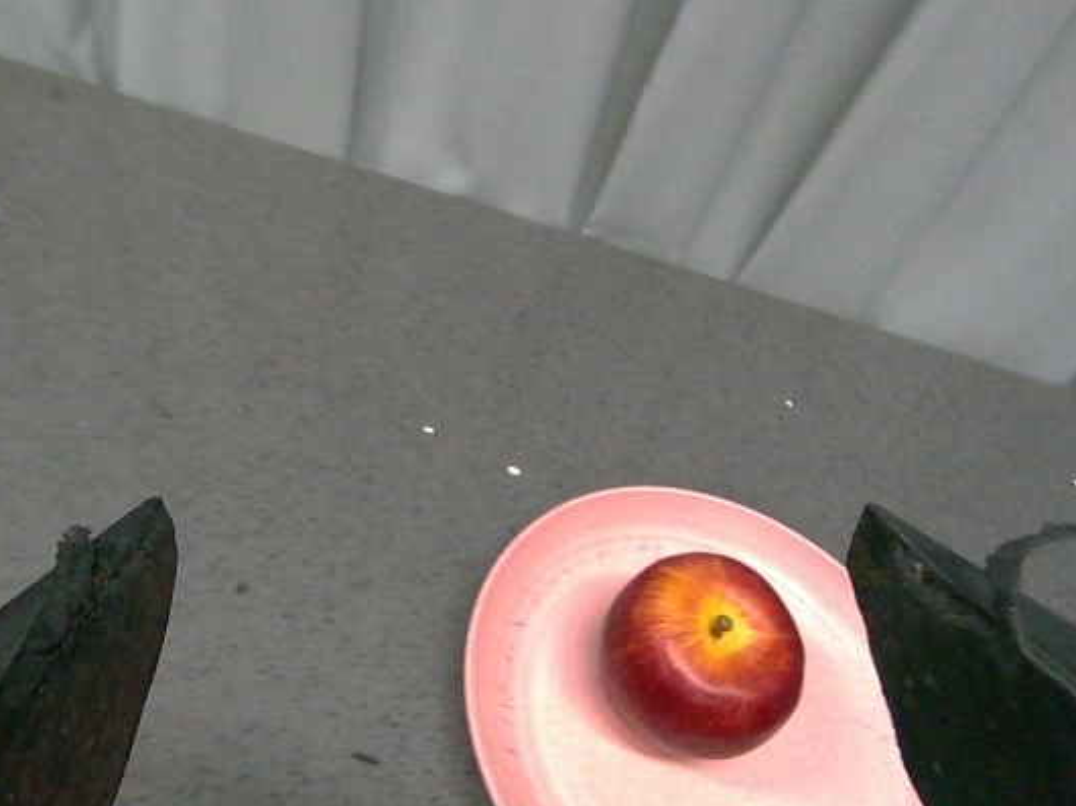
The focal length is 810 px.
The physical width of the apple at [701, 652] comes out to 7.5 cm.
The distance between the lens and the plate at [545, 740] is 34.4 cm.
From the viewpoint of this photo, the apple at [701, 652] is 31.1 cm away.
